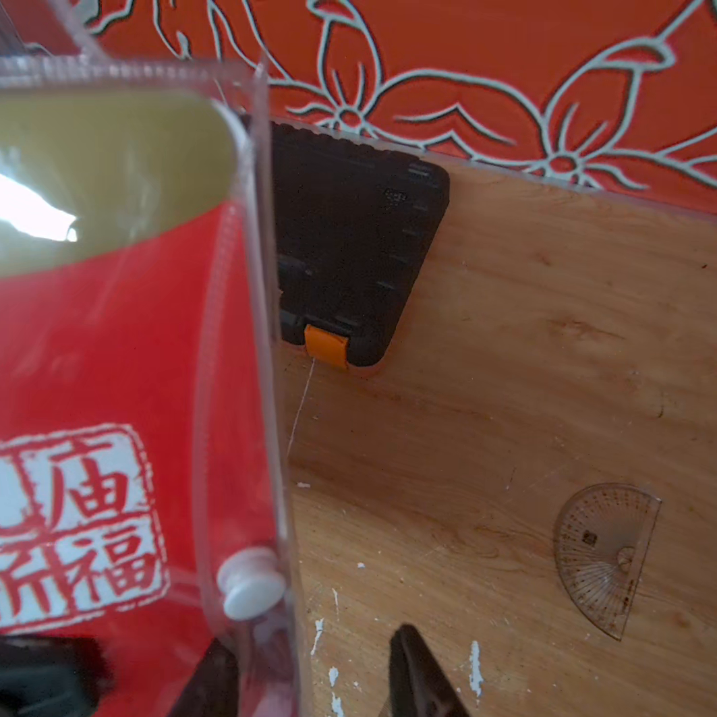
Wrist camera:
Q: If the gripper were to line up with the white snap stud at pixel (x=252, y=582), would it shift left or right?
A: Left, no doubt.
